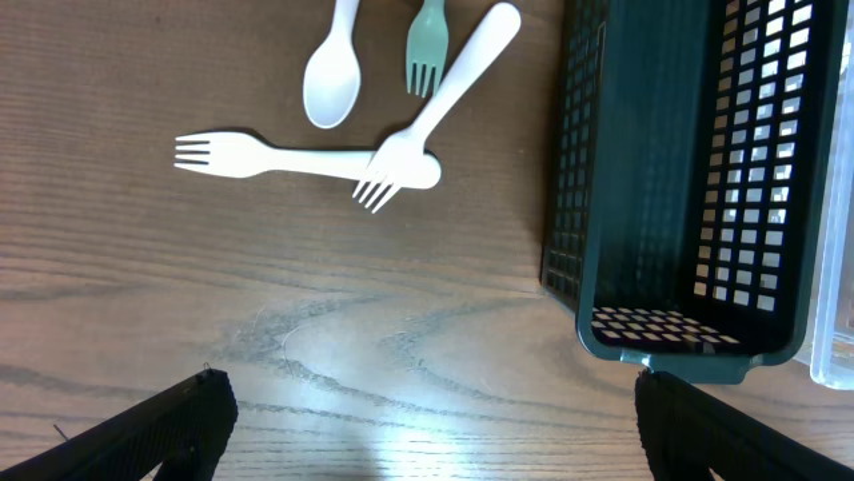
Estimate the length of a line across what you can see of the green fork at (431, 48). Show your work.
Real span ≈ 2.6 cm
Edge pixels: (406, 48), (447, 48)
Span in pixels = 447 − 406 = 41 px
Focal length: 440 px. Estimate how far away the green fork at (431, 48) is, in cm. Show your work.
Distance = focal length × real span ÷ span in pixels = 440 × 2.6 ÷ 41 = 27.9 cm
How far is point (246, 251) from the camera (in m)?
0.27
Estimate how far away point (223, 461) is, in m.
0.28
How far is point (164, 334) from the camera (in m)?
0.27
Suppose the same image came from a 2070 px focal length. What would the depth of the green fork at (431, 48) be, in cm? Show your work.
Distance = focal length × real span ÷ span in pixels = 2070 × 2.6 ÷ 41 = 131.3 cm
